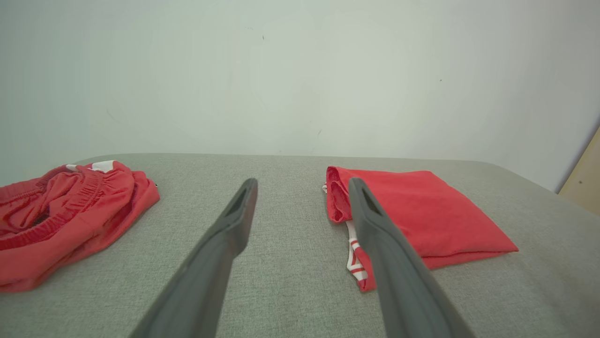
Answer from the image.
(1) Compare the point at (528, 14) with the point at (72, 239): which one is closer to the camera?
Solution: Closer: the point at (72, 239)
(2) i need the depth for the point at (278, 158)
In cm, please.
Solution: About 45.8 centimetres from the camera.
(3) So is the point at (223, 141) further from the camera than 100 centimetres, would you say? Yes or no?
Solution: No
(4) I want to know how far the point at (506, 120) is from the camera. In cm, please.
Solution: Estimated at 80.3 centimetres.
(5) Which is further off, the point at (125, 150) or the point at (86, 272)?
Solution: I think the point at (125, 150).
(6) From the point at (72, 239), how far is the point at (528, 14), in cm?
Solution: Estimated: 115.9 centimetres.
